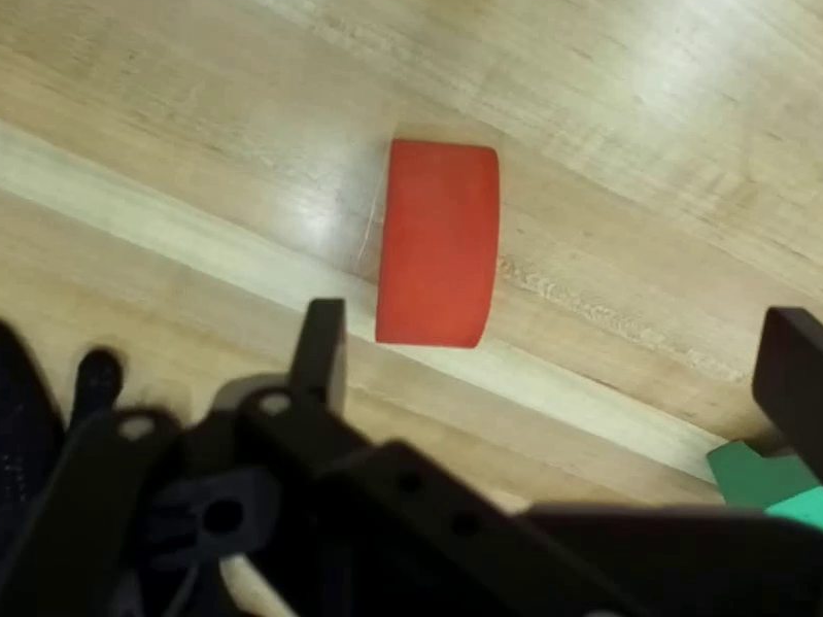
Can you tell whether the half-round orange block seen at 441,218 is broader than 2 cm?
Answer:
Yes.
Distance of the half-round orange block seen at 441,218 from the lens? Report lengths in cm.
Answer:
23.2 cm.
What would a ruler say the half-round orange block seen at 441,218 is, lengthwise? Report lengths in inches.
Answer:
2.6 in.
